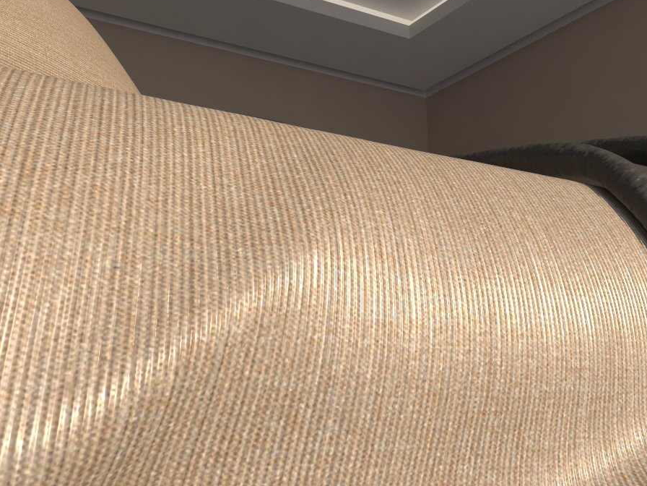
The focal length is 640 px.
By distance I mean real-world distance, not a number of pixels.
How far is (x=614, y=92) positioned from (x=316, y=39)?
1768mm

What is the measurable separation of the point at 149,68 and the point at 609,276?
3816 mm

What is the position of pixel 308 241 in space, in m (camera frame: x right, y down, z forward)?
(-0.01, 0.00, 0.26)

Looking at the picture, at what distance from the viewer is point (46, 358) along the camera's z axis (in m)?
0.20

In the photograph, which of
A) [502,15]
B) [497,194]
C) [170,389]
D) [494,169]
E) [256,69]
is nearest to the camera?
[170,389]

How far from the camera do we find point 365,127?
436 centimetres

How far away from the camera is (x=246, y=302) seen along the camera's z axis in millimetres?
229

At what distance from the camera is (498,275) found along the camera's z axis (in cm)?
31

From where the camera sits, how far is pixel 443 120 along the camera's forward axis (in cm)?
445

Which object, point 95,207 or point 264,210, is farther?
point 264,210

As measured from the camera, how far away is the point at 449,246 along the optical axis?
301 millimetres

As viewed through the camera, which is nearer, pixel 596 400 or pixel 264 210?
pixel 264 210

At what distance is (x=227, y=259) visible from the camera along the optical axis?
0.24 meters

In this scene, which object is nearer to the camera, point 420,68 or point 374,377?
point 374,377

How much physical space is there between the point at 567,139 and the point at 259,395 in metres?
3.67

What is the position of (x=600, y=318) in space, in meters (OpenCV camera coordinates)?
(0.15, 0.04, 0.33)

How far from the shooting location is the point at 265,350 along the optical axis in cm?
23

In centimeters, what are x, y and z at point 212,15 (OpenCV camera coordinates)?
(-63, -129, 368)

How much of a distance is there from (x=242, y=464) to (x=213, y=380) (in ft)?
0.12

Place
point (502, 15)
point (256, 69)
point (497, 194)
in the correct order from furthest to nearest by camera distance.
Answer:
point (256, 69) → point (502, 15) → point (497, 194)

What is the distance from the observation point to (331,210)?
28cm

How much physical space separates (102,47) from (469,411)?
0.65 m
